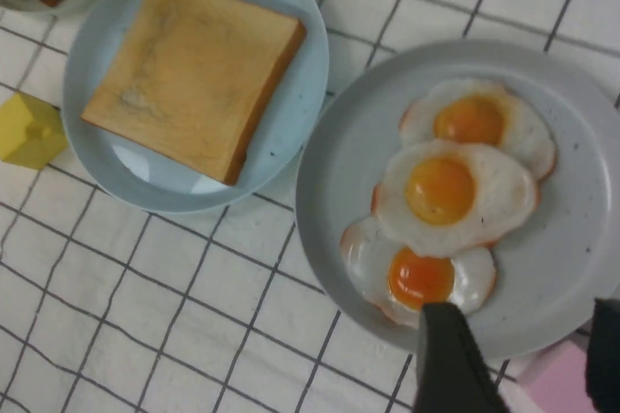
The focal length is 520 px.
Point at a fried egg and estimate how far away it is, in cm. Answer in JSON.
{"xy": [467, 112], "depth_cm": 30.0}
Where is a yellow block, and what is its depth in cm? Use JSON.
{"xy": [23, 128], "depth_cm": 34.6}
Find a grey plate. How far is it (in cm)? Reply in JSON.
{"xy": [564, 257], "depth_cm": 28.4}
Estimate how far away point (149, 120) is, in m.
0.343
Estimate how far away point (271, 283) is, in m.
0.326
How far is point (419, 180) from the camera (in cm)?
29.2
